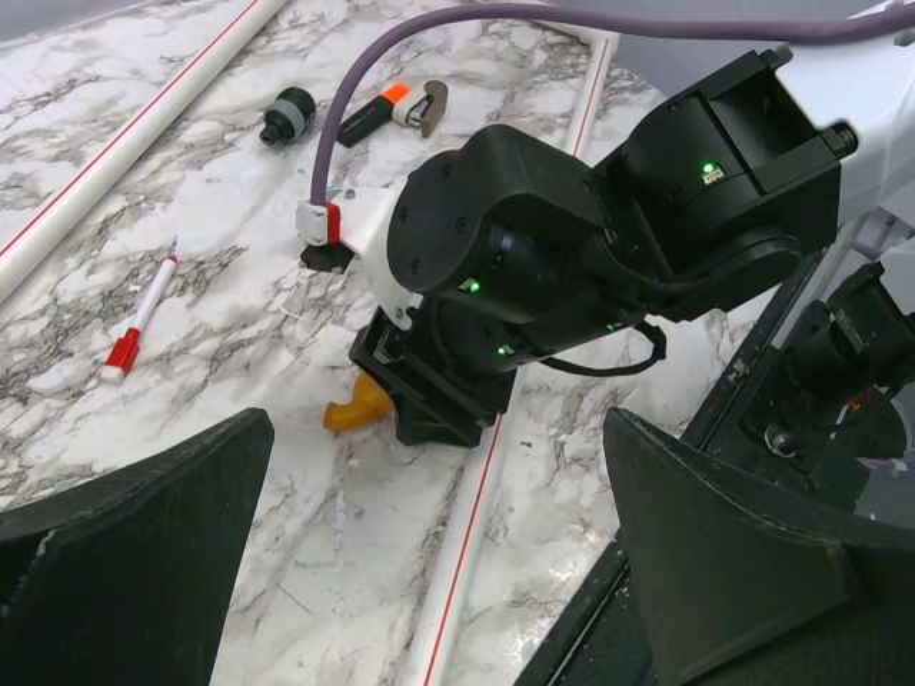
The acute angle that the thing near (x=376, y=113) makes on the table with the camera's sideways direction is 56 deg.
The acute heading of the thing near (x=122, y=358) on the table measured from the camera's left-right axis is 79 deg.
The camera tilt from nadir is 32 deg.
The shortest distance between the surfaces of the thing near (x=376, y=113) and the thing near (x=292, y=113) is 2.5 cm.
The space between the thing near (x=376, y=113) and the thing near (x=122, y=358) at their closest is 19.9 cm.
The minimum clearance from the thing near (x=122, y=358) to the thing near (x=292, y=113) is 14.3 cm.
